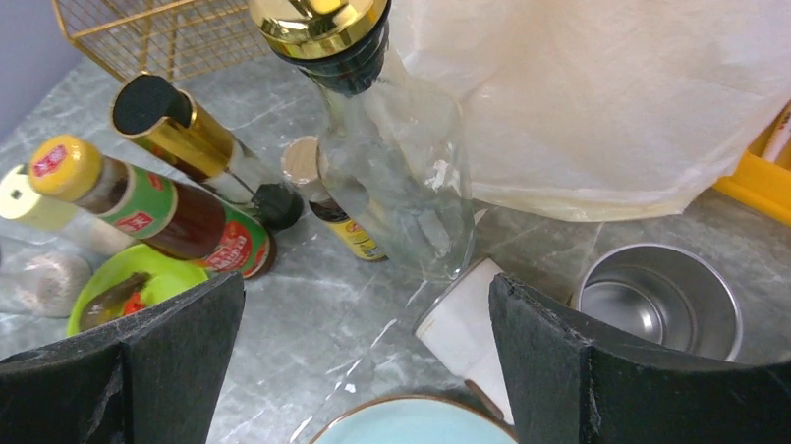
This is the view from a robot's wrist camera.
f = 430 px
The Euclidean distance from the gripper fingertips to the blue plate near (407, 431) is 19.4 cm.
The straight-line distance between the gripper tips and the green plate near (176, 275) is 29.8 cm.
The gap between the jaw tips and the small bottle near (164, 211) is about 16.5 cm.
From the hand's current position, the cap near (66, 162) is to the left.
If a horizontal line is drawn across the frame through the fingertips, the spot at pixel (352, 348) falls below it.
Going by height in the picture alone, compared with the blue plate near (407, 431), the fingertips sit higher.
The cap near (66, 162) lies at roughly 20.4 cm from the camera.
